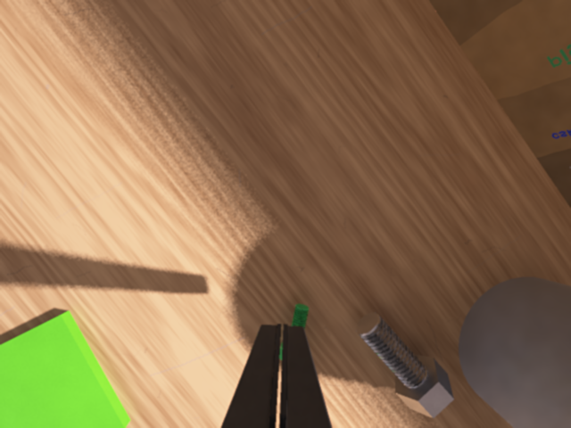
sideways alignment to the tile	left: 12.4 centimetres
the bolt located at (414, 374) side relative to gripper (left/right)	right
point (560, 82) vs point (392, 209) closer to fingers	point (392, 209)
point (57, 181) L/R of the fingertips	left
